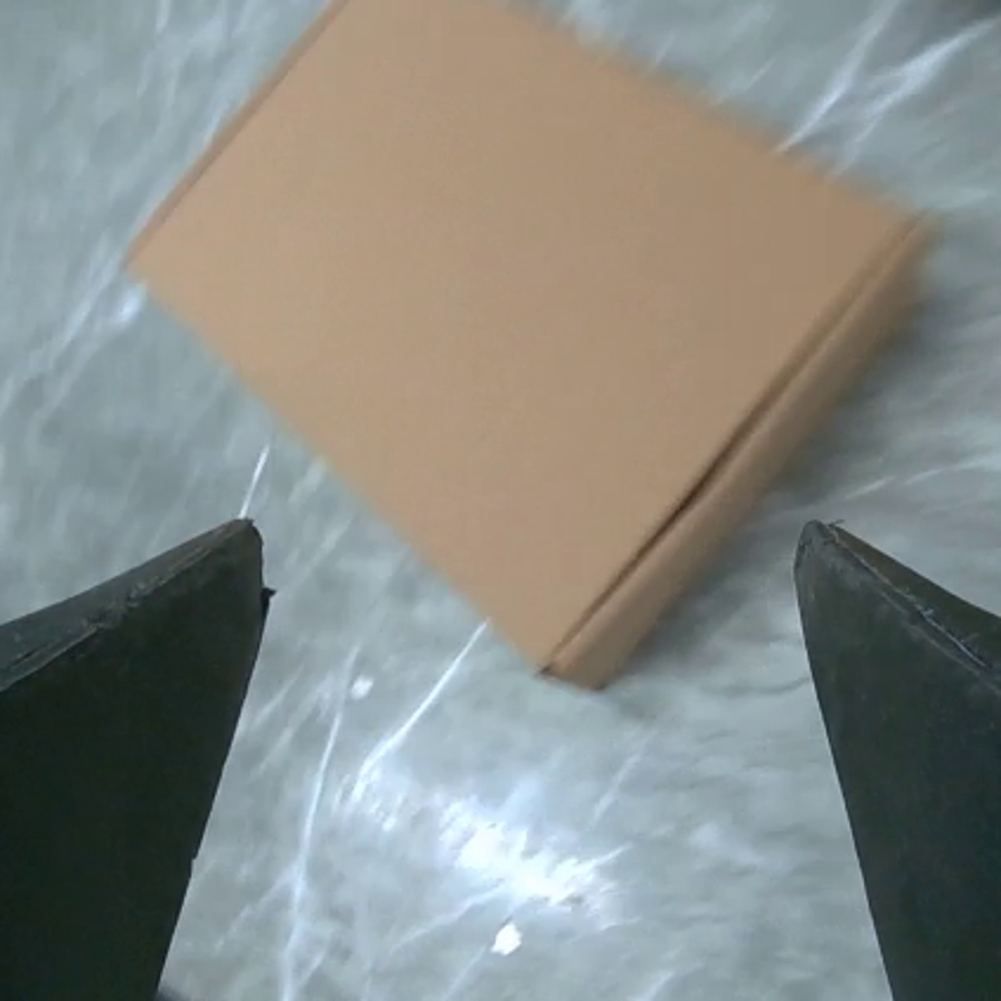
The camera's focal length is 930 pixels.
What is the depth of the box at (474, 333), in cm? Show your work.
Real span ≈ 17.9 cm
Endpoints: (351, 486), (673, 88)
Apparent span = √((673 - 351)² + (486 - 88)²) = 512 px
Depth = focal length · real span / apparent span = 930 · 17.9 / 512 = 32.5 cm
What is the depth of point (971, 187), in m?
0.35
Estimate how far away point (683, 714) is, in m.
0.33
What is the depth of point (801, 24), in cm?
38.8
